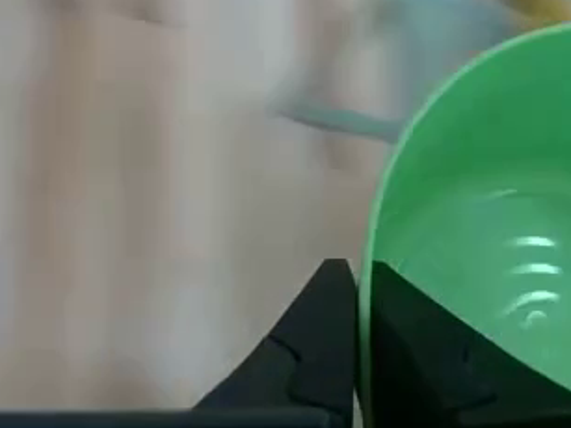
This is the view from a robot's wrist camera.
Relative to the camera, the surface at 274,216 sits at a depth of 37.0 cm.
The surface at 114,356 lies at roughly 30.2 cm from the camera.
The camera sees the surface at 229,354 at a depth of 32.8 cm.
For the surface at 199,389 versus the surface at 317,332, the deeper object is the surface at 199,389.
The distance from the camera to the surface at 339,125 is 41.8 cm.
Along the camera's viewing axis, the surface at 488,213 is 13.1 cm out.
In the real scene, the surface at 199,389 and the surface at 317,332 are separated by 25.4 cm, point to point.
